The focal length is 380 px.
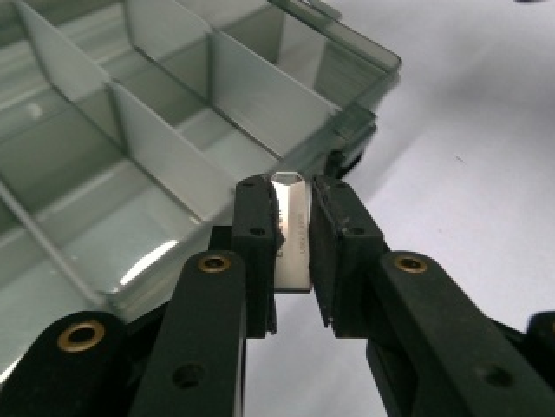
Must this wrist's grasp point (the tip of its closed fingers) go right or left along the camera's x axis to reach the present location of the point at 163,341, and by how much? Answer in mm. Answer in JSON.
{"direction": "left", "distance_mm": 23}

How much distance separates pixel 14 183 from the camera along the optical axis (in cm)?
12.3

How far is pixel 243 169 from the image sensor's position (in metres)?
0.168

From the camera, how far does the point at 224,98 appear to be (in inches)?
6.79

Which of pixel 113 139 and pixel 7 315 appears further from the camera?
pixel 113 139

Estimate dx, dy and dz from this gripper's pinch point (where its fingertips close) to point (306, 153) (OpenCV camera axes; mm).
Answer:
(3, -25, 18)

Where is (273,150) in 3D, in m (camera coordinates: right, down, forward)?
(-0.002, -0.026, 0.171)

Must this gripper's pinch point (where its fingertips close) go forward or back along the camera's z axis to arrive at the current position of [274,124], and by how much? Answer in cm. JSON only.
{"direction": "forward", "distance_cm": 4.7}

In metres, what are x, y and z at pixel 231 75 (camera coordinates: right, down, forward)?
(-0.020, -0.057, 0.160)

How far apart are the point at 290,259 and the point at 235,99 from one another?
0.320 feet

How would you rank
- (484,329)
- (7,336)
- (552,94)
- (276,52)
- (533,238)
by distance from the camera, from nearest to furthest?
(484,329) → (7,336) → (533,238) → (276,52) → (552,94)

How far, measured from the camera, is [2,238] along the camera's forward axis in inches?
5.25

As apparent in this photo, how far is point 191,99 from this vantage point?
171 millimetres

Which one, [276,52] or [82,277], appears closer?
[82,277]

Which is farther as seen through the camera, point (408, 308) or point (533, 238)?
point (533, 238)

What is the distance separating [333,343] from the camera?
5.21 inches

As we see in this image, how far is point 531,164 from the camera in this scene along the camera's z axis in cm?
19.9

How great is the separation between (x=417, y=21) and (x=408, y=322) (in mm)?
260

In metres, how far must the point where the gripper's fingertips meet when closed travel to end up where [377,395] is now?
0.062

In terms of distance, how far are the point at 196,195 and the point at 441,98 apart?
15.9 cm

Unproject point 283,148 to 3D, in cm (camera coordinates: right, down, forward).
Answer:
(0.3, -2.6, 16.5)

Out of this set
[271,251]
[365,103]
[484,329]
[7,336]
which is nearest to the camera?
[484,329]

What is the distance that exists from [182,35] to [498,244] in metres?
0.167

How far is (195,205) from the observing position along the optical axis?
145mm

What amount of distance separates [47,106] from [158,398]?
0.171 metres

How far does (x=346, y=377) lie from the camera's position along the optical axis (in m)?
0.126

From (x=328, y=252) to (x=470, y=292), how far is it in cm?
9.8
